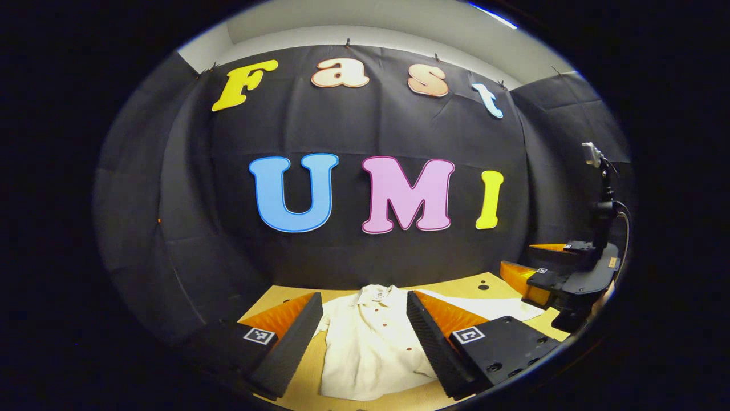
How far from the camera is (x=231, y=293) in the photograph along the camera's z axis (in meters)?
0.63

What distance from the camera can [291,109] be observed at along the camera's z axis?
1.781 feet

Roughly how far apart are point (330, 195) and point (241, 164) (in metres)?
0.38

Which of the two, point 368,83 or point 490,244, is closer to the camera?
point 368,83

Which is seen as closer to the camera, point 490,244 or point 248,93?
point 248,93

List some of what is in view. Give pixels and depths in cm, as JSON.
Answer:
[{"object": "cream button-front shirt", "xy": [371, 347], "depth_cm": 37.6}, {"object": "wooden table", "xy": [273, 297], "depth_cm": 63.8}]

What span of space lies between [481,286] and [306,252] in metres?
0.81

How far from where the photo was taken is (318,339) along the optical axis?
1.336 feet

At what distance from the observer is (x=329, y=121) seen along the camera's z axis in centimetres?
56.6

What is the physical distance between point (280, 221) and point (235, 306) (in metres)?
0.60

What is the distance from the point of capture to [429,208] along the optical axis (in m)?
0.66

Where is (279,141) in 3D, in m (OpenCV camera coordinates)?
(-0.305, -0.282, 0.560)

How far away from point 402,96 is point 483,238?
2.574 ft

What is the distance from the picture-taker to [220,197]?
1.903 ft

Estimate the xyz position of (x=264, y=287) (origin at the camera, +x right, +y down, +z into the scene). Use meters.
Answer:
(-0.478, 0.412, 0.702)

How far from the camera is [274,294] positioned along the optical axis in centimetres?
66.5

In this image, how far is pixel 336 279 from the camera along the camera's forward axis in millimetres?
715
